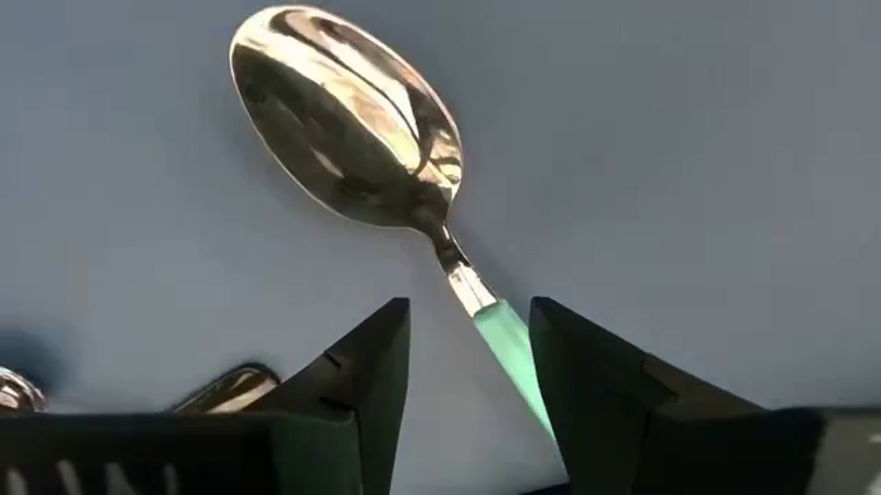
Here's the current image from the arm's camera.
claw tip to the teal-handled spoon at (351, 117) distance	58 mm
TCP centering move for the teal handle at (503, 337)	9 mm to the right, 17 mm down
the teal handle at (503, 337) offset from the fingertips along pointing direction	21 mm
